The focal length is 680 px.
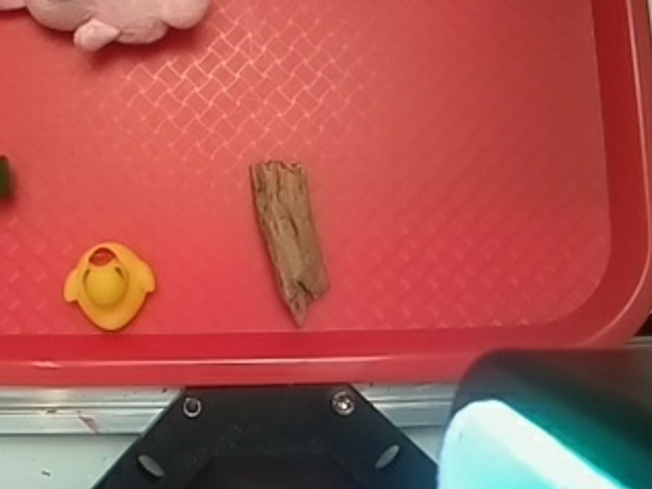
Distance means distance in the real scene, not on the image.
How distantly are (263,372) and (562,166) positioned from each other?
0.16 m

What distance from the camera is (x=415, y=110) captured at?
0.31 meters

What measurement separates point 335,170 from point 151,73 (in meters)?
0.09

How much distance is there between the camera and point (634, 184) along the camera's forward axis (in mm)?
317

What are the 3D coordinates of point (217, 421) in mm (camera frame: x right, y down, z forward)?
(-42, 71, 277)

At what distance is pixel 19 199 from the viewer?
27.5 centimetres

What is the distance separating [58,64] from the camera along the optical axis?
27.7 cm

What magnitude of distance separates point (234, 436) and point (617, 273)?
0.18 metres

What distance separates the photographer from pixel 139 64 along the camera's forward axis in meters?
0.28

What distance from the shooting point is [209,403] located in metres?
0.28

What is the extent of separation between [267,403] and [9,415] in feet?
0.36

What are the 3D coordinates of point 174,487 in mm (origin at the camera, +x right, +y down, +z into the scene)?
(-58, 96, 270)

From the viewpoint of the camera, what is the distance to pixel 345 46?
301 mm

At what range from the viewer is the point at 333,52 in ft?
0.98

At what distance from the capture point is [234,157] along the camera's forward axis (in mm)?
293

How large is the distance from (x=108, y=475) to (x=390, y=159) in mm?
177

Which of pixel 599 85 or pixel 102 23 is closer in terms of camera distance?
pixel 102 23

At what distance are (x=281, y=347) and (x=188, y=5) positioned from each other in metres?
0.14

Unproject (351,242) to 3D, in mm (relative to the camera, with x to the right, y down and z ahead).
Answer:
(11, -1, 303)
